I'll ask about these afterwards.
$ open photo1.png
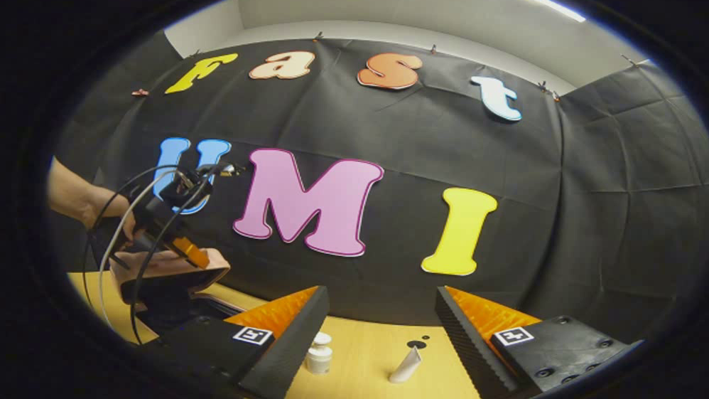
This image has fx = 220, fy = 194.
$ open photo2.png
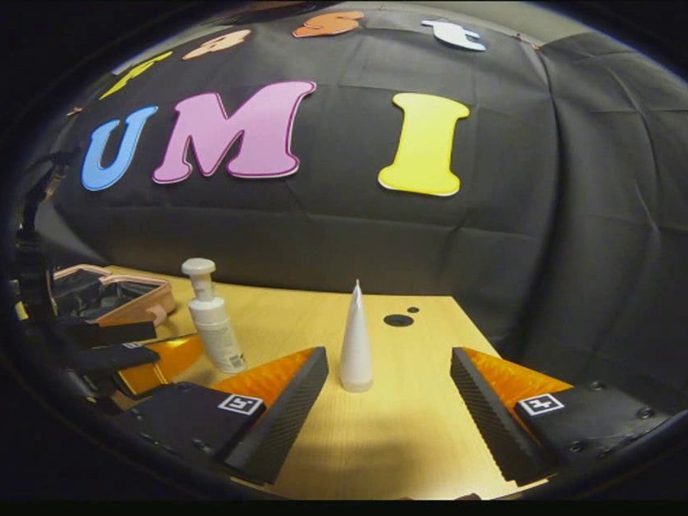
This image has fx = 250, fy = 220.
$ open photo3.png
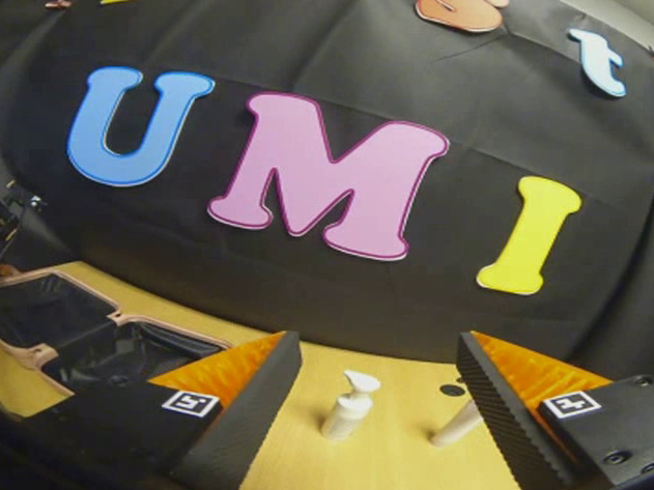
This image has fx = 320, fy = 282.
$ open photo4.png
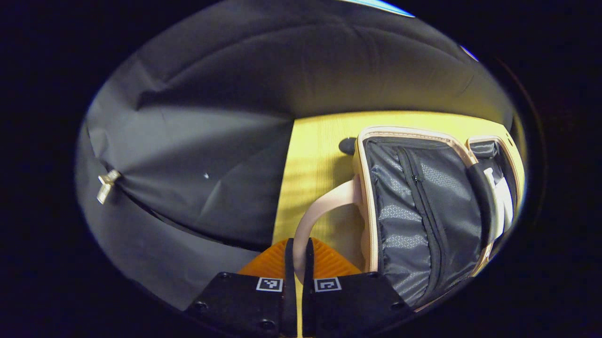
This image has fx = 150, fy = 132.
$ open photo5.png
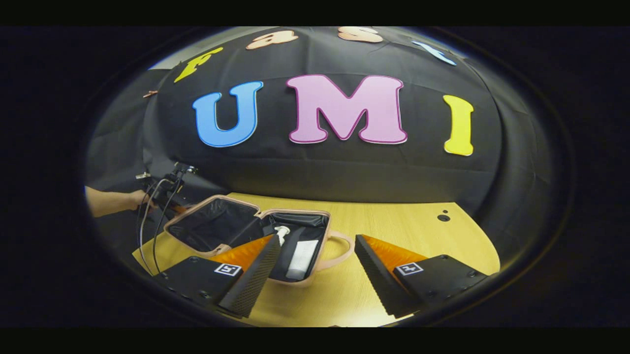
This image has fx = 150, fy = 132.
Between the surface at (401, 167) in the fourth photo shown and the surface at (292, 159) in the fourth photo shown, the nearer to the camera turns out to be the surface at (401, 167) in the fourth photo shown.
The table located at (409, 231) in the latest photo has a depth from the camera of 16.3 in.
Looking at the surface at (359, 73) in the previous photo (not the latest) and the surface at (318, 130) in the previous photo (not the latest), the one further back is the surface at (318, 130) in the previous photo (not the latest).
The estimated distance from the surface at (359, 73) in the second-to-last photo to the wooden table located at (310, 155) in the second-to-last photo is 8.7 in.
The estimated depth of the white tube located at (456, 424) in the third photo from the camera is 15.0 in.
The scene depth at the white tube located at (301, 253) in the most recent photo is 13.8 in.
